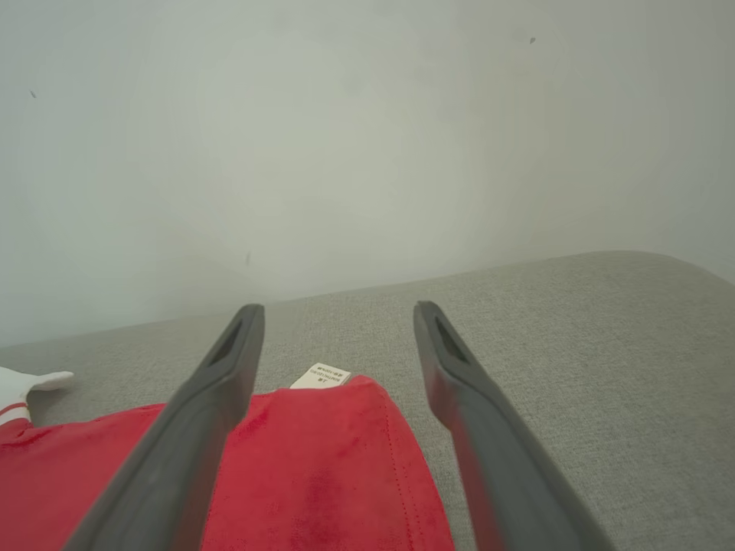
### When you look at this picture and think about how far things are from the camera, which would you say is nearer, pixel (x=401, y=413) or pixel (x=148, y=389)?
The nearer one is pixel (x=401, y=413).

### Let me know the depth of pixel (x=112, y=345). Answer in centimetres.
About 33.9 centimetres from the camera.

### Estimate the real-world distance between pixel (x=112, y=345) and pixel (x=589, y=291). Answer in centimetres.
Around 43.6 centimetres.

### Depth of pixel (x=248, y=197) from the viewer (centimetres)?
Estimated at 48.1 centimetres.

